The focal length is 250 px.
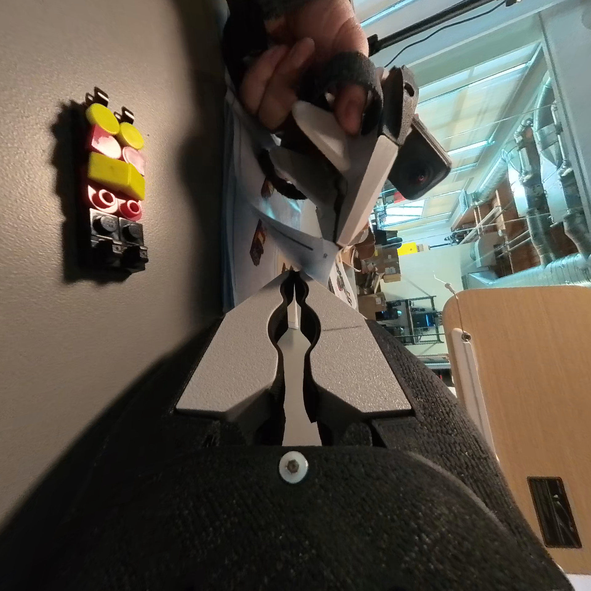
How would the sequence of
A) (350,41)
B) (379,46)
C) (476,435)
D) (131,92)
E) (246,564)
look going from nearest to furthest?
(246,564)
(476,435)
(131,92)
(350,41)
(379,46)

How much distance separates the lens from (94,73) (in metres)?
0.083

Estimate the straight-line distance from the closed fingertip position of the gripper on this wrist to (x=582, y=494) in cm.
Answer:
45.6

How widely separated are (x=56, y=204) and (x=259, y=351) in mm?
71

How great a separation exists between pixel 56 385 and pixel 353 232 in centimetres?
12.0

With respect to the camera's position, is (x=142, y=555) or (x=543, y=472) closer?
(x=142, y=555)

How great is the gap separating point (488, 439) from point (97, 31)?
46.2 cm

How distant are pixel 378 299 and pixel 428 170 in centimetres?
389.2

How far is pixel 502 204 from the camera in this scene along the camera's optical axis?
4.532 meters

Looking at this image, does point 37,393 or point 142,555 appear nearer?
point 142,555

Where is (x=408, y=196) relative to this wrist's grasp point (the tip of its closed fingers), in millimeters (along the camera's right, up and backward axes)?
(107, 81, -82)

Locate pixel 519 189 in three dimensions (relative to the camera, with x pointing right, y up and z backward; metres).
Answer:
(3.250, 1.541, -3.594)

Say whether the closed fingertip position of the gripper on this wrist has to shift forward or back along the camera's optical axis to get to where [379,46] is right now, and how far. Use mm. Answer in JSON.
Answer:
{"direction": "forward", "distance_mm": 494}

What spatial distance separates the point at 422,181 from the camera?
0.729 ft

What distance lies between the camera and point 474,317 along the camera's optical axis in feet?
1.217

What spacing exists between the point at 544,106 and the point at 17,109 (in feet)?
14.679

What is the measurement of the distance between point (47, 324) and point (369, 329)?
9.5 cm

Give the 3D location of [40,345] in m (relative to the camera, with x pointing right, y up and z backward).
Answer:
(-0.064, -0.013, -0.062)

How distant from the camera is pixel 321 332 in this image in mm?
91

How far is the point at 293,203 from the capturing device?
235 millimetres

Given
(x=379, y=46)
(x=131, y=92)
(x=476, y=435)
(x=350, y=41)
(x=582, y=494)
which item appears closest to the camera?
(x=476, y=435)

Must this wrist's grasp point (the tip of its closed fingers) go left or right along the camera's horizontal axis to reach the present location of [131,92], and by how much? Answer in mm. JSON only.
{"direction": "left", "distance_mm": 62}

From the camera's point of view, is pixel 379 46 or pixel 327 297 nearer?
pixel 327 297

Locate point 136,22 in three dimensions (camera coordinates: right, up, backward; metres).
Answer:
(-0.065, 0.111, -0.101)

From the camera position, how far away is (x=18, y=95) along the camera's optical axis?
0.210 feet

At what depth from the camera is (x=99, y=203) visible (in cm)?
7.2

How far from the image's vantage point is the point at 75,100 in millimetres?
76
